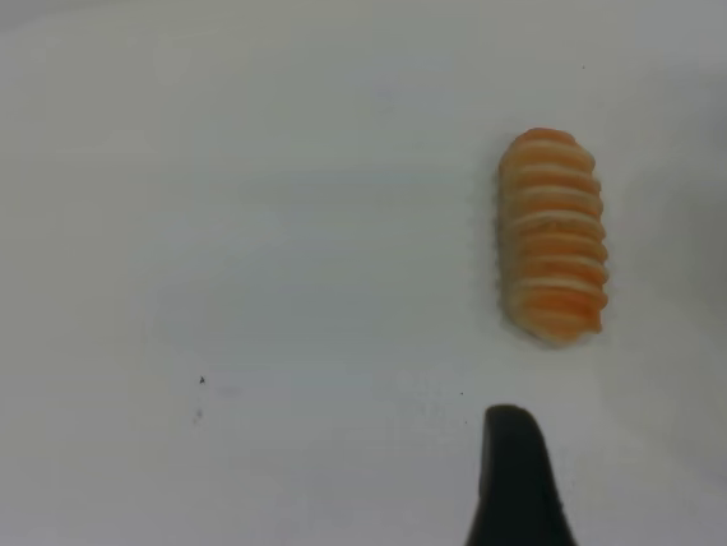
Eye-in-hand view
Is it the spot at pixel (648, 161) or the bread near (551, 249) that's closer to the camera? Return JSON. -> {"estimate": "bread near (551, 249)"}
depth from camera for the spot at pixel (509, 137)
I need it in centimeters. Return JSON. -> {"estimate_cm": 55.3}
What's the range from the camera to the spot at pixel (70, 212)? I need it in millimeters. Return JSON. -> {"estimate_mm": 515}
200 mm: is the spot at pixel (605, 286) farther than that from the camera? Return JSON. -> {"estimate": true}
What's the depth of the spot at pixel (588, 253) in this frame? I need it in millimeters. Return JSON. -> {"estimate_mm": 467}
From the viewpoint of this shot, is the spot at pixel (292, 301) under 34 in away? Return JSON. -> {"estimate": true}
